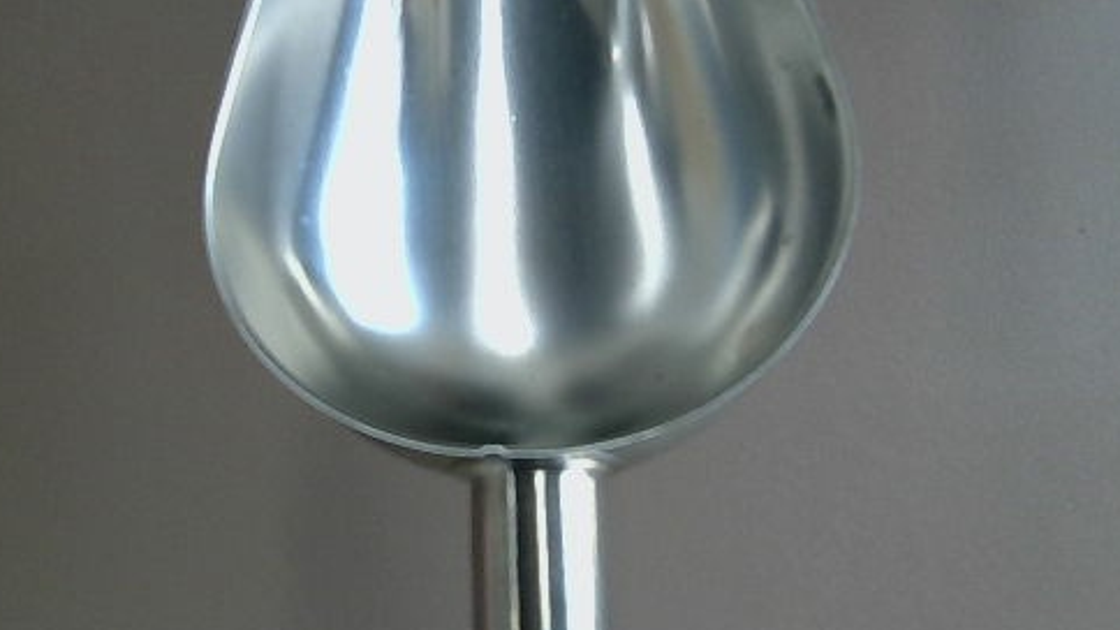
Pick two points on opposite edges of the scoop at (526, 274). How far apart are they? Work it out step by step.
Real size ~ 8.5 cm
Edges: (206, 176), (781, 353)
Apparent size = sqrt((781 - 206)**2 + (353 - 176)**2) = 602 px
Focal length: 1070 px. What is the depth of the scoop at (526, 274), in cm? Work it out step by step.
Distance = focal length * real size / apparent size = 1070 * 8.5 / 602 = 15.1 cm
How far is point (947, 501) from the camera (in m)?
0.335
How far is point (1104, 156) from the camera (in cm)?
33.4
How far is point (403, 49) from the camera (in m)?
0.163
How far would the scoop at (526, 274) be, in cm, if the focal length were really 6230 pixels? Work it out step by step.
Distance = focal length * real size / apparent size = 6230 * 8.5 / 602 = 88.0 cm
